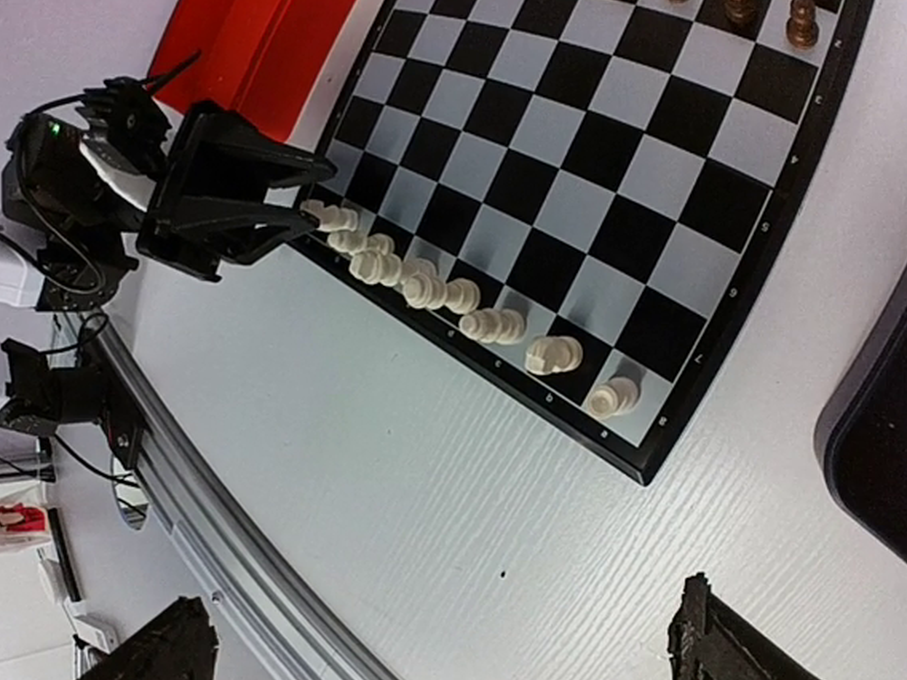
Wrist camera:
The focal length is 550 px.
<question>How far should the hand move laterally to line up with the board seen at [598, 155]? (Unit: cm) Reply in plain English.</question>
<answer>Lining my fingers up with the board seen at [598, 155] takes a sideways move of 7.6 centimeters right.</answer>
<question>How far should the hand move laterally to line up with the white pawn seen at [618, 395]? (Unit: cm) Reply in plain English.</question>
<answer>Lining my fingers up with the white pawn seen at [618, 395] takes a sideways move of 7.7 centimeters right.</answer>
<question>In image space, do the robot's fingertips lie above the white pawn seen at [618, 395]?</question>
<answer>No.</answer>
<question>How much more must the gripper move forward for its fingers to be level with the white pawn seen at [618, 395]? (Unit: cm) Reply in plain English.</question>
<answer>The forward offset of the white pawn seen at [618, 395] from the gripper's fingertips along the approach axis is 13.3 centimeters.</answer>
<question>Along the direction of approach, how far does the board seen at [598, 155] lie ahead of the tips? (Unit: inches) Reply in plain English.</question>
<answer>Measured along the approach axis, the fingertips are short of the board seen at [598, 155] by 7.7 inches.</answer>
